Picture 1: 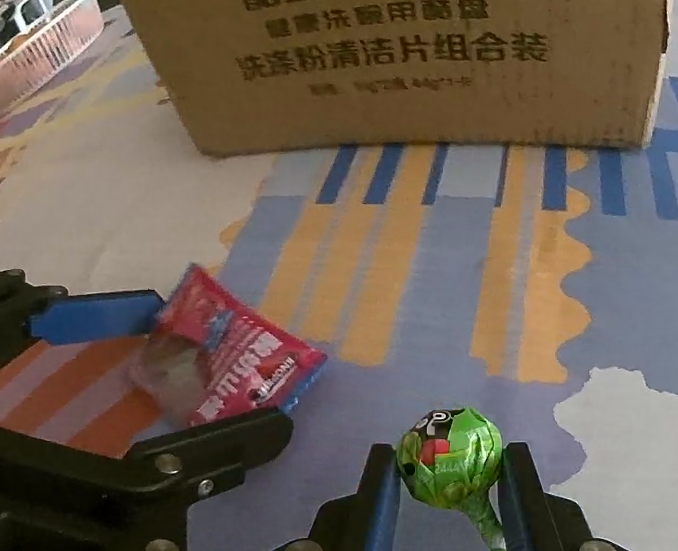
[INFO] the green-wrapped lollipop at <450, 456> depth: 102 mm
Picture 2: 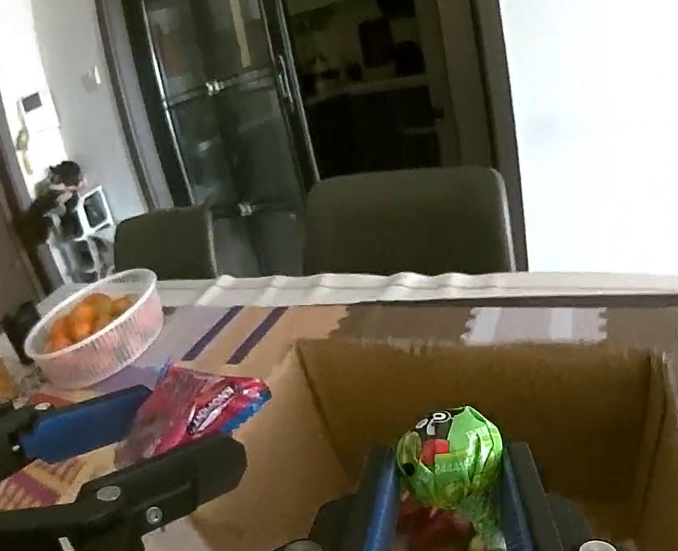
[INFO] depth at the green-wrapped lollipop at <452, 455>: 102 mm
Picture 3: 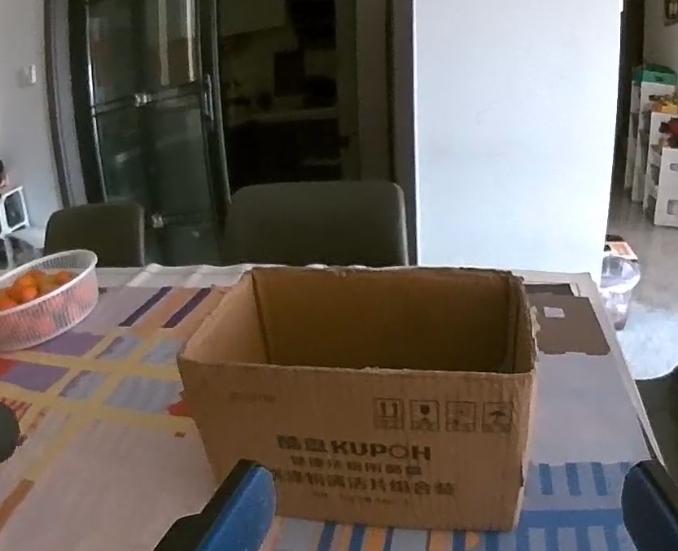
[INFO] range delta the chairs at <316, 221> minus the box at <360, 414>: 657 mm
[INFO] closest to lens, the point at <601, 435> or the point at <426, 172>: the point at <601, 435>
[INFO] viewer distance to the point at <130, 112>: 1868 mm
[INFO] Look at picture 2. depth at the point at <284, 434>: 310 mm
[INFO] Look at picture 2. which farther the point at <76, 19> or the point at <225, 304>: the point at <76, 19>
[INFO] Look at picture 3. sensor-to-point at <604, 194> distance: 1347 mm
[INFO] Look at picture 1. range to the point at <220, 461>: 121 mm
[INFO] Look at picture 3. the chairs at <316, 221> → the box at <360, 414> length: 684 mm
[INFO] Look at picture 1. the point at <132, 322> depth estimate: 193 mm
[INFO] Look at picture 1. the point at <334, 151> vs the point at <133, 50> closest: the point at <334, 151>
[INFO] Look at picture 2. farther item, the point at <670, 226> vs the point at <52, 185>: the point at <52, 185>
